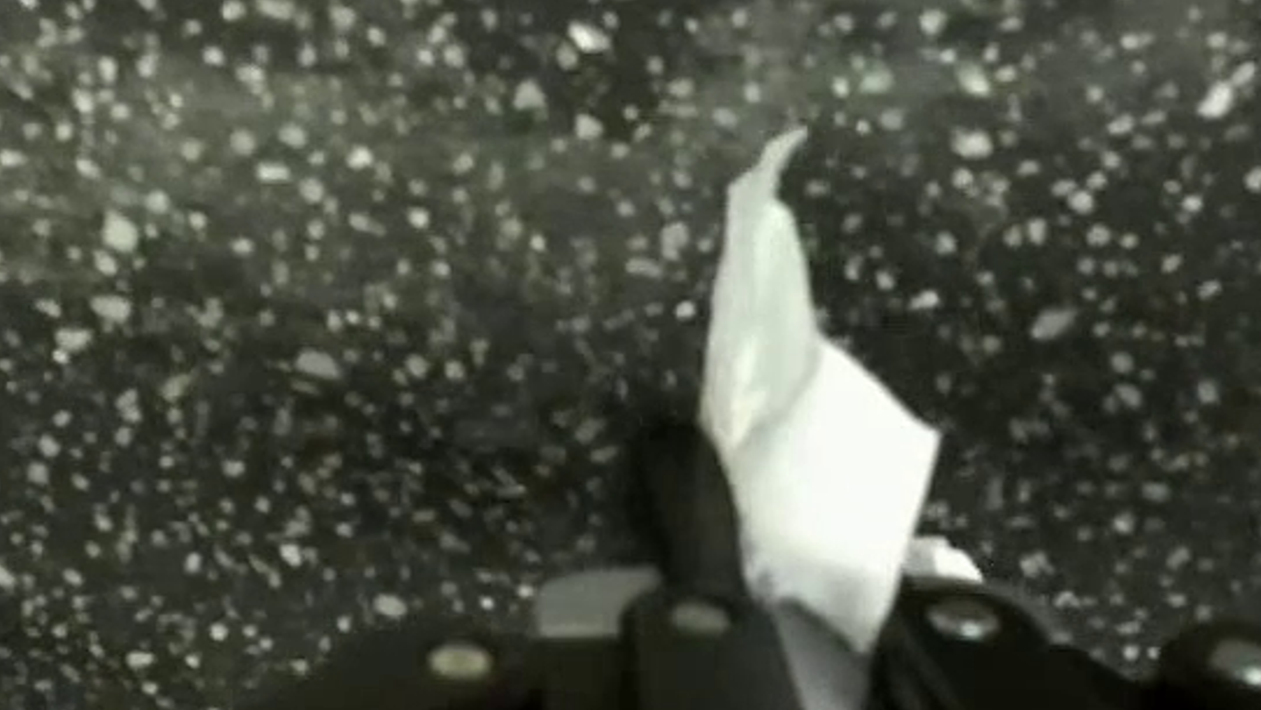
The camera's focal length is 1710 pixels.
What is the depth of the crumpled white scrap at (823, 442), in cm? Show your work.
Physical size: about 4.2 cm
Endpoints: (742, 172), (879, 629)
Apparent size = sqrt((879 - 742)^2 + (629 - 172)^2) = 477 px
Distance from the camera = focal length * physical size / apparent size = 1710 * 4.2 / 477 = 15.1 cm
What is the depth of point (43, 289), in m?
0.18
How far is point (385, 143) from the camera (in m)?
0.16
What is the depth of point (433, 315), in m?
0.17
